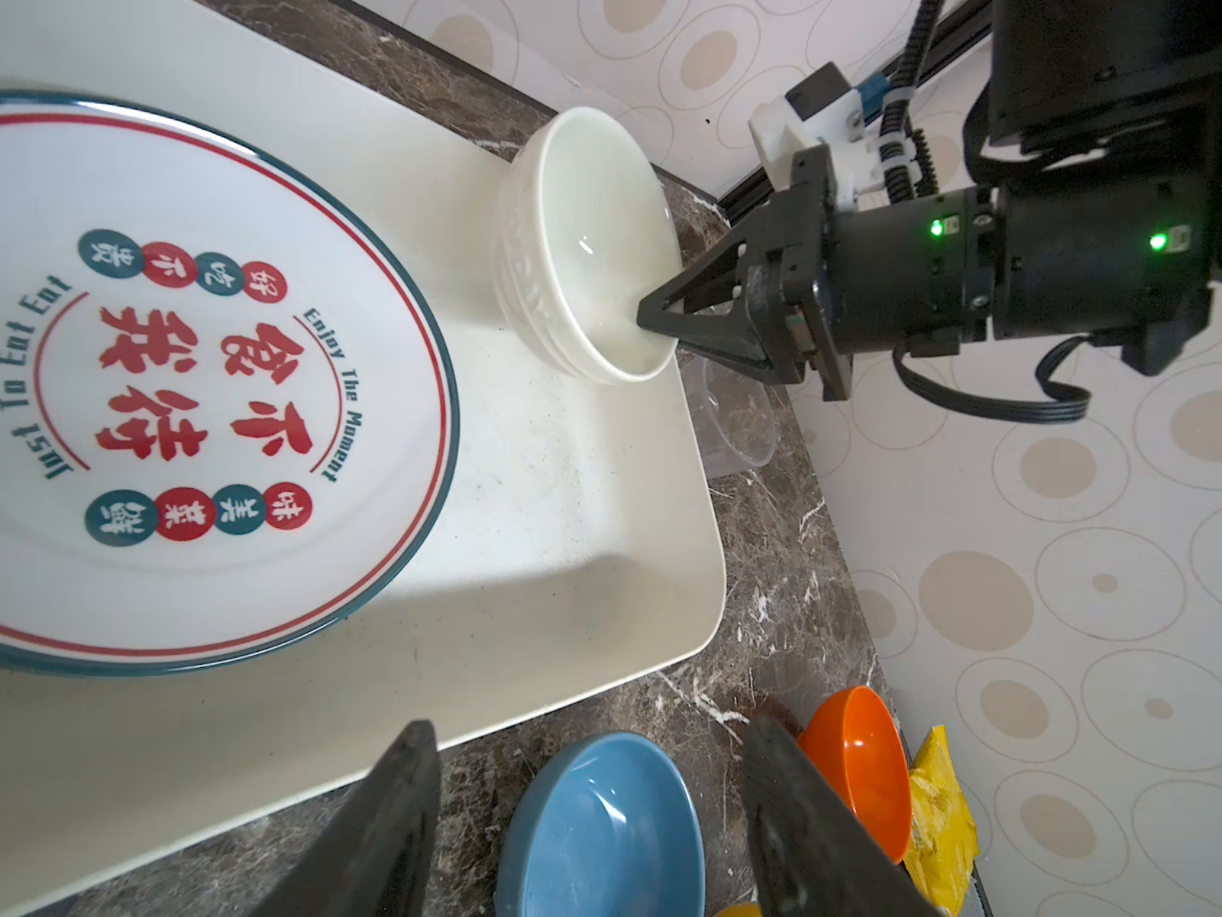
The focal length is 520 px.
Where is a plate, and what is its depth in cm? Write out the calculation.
Position in the image: (160, 403)
Opposite edges: (160, 112), (160, 672)
Size in the image = 672 - 112 = 560 px
Real size ≈ 19.6 cm
Depth = focal length · real size / size in the image = 520 · 19.6 / 560 = 18.2 cm
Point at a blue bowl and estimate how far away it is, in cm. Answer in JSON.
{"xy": [603, 845], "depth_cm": 27.3}
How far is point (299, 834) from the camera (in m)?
0.20
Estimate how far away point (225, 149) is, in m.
0.22
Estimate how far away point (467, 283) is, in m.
0.33
